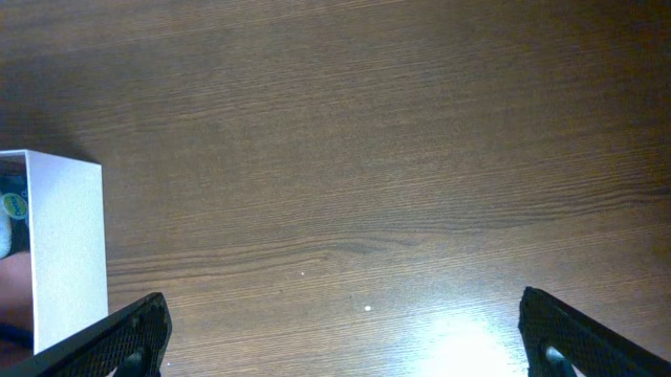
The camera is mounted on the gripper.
Q1. lateral offset of the box located at column 66, row 221 from the gripper fingers?
A. right: 0.245 m
B. left: 0.245 m
A1. B. left: 0.245 m

Q2. Report the distance the box located at column 66, row 221 lies ahead of the fingertips along the gripper's heading.
A. 0.096 m
B. 0.788 m
C. 0.194 m
D. 0.391 m
A2. C. 0.194 m

